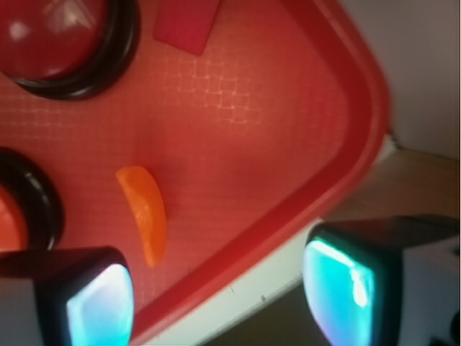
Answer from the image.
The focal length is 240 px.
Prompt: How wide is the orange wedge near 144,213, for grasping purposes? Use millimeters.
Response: About 18 mm.

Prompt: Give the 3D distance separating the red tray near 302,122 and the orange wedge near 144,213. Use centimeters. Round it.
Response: 11 cm or so.

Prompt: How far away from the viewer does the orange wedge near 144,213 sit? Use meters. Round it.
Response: I'd estimate 0.14 m.

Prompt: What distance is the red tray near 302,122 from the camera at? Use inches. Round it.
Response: 6 in or so.

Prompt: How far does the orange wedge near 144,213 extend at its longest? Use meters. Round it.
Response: around 0.06 m

